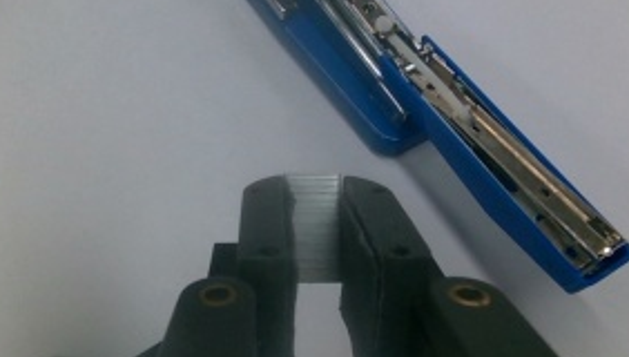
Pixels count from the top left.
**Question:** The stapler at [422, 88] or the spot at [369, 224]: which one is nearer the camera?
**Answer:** The spot at [369, 224].

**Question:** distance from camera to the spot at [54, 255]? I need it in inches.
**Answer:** 7.2 in.

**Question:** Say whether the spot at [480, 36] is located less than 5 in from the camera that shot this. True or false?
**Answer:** False.

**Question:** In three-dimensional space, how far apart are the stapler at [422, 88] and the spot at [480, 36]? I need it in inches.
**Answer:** 3.2 in.

